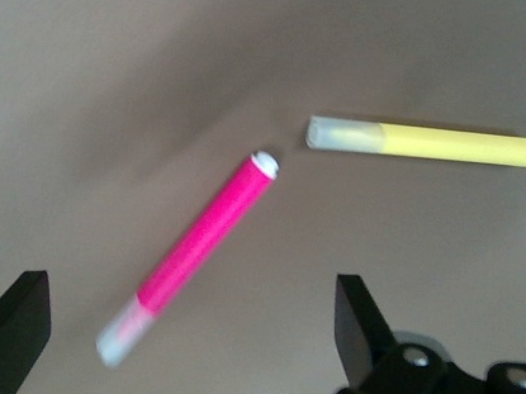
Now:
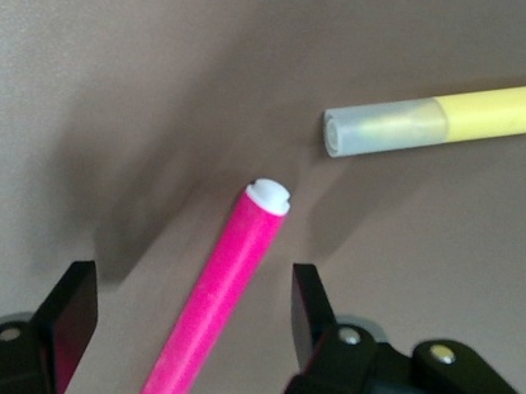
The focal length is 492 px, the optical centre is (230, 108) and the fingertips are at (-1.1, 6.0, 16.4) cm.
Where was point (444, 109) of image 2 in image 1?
[384, 132]
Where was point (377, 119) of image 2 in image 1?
[343, 129]
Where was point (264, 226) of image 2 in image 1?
[259, 182]
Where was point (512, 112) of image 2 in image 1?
[424, 143]
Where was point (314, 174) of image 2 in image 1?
[295, 156]
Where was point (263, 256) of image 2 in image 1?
[249, 205]
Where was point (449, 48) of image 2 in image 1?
[395, 95]
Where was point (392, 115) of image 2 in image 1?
[352, 129]
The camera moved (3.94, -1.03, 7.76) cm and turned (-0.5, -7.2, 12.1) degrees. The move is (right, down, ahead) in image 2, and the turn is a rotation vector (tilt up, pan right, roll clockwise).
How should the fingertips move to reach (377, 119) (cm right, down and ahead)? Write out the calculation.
Match in image 1: (343, 129)
Lens distortion: small
With the camera's turn undone = (343, 129) rotated by (0.5, 7.2, -12.1) degrees = (411, 94)
Disparity in x = 411 − 377 = 34 px
Pixels from centre = 411 − 230 = 181 px
Depth = (focal length × move right − pixels from centre × move ahead) ÷ disparity = (492 × 3.94 − 181 × 7.76) ÷ 34 = (1938.48 − 1404.56) ÷ 34 = 533.92 ÷ 34 = 15.7 cm
Right of the camera = (x − centre x) × depth ÷ focal length = (377 − 230) × 15.7 ÷ 492 = 4.7 cm
Down from the camera = (y − centre y) × depth ÷ focal length = (119 − 108) × 15.7 ÷ 492 = 0.4 cm
From the fingertips = (right, down, depth) − fingertips = (4.7, 0.4, 15.7) − (-1.1, 6.0, 16.4) = (5.8, -5.6, -0.7) cm
Between the fingers? no
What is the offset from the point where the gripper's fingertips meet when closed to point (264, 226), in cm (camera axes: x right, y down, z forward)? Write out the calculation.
Match in image 1: (259, 182)
Lens distortion: small
With the camera's turn undone = (259, 182) rotated by (0.5, 7.2, -12.1) degrees = (336, 164)
Disparity in x = 336 − 264 = 72 px
Pixels from centre = 336 − 230 = 106 px
Depth = (focal length × move right − pixels from centre × move ahead) ÷ disparity = (492 × 3.94 − 106 × 7.76) ÷ 72 = (1938.48 − 822.56) ÷ 72 = 1115.92 ÷ 72 = 15.5 cm
Right of the camera = (x − centre x) × depth ÷ focal length = (264 − 230) × 15.5 ÷ 492 = 1.1 cm
Down from the camera = (y − centre y) × depth ÷ focal length = (226 − 108) × 15.5 ÷ 492 = 3.7 cm
From the fingertips = (right, down, depth) − fingertips = (1.1, 3.7, 15.5) − (-1.1, 6.0, 16.4) = (2.2, -2.3, -0.9) cm
Between the fingers? no
